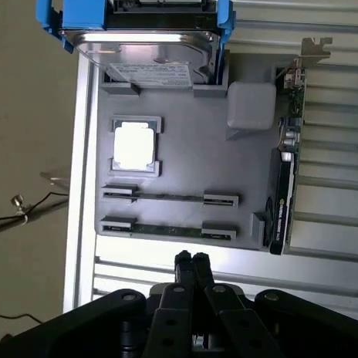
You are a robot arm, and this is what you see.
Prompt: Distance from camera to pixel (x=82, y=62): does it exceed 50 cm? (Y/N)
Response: N

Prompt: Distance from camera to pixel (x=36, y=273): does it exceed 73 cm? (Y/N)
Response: Y

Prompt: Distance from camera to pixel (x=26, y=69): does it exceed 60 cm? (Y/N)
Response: Y

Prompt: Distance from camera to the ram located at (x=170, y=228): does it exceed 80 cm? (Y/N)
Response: N

